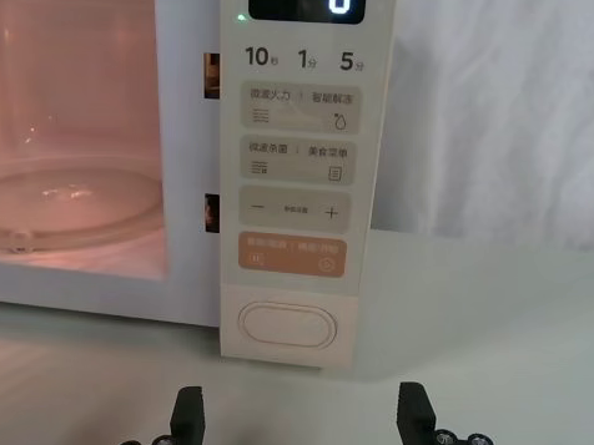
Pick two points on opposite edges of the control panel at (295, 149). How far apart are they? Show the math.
Physical size ~ 7.9 cm
Edges: (221, 149), (377, 150)
Size in pixels = sqrt((377 - 221)**2 + (150 - 149)**2) = 156 px
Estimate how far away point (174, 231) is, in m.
0.276
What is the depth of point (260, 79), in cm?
23.6
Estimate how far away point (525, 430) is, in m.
0.280
